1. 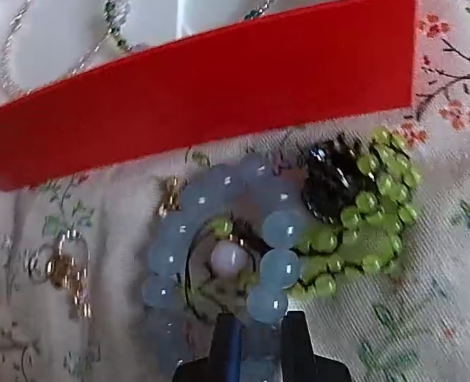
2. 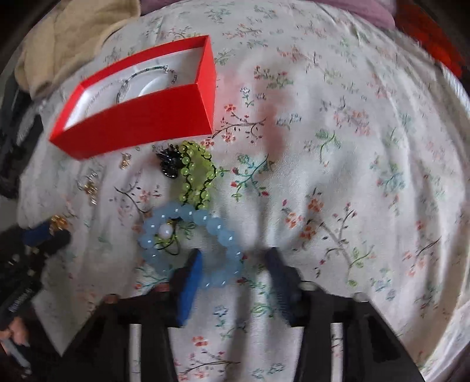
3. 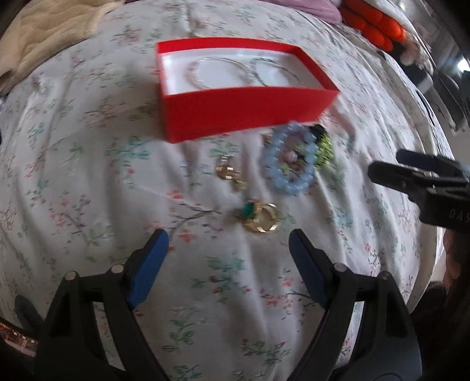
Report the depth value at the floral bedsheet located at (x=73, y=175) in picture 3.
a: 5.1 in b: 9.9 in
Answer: a
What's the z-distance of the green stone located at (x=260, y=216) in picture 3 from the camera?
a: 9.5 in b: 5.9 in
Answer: b
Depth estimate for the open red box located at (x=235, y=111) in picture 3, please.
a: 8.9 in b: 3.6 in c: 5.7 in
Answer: c
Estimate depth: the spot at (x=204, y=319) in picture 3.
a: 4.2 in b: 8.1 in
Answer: a
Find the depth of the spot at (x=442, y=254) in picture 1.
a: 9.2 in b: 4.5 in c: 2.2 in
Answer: b
